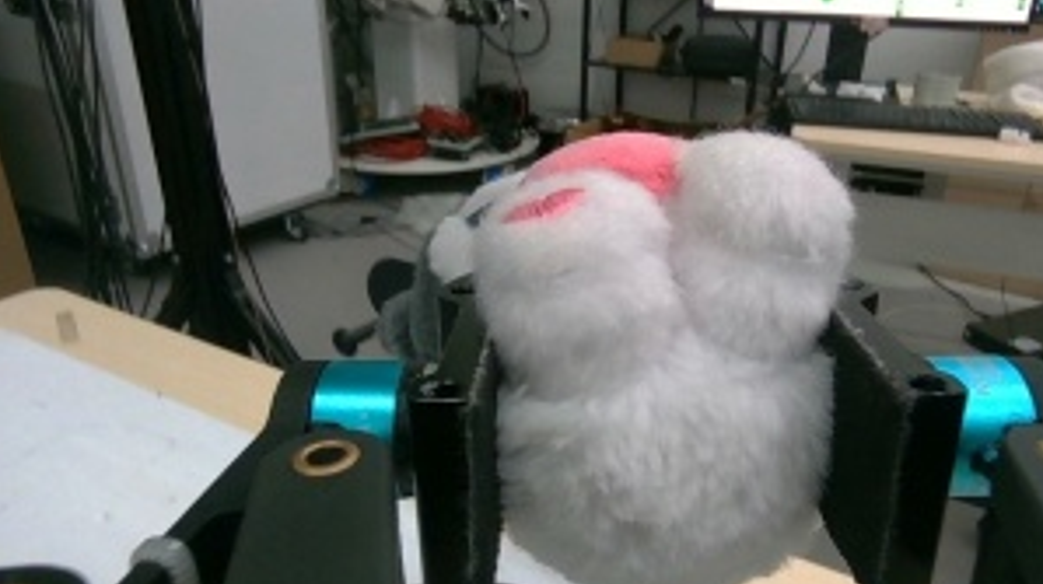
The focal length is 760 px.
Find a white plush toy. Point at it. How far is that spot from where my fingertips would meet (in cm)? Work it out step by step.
Where the fingertips would meet: at (631, 344), depth ≈ 11.2 cm
White plush toy: at (617, 302), depth ≈ 8.4 cm
Ahead = object depth - fingertip depth = 8.4 - 11.2 = -2.8 cm
Right of the fingertips ≈ -0.4 cm
Down from the fingertips ≈ -0.6 cm
Total distance = sqrt(ahead^2 + right^2 + down^2) = sqrt((-2.8)^2 + (-0.4)^2 + (-0.6)^2) = 2.9 cm
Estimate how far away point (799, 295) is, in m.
0.088
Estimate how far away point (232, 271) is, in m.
1.454
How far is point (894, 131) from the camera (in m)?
1.303
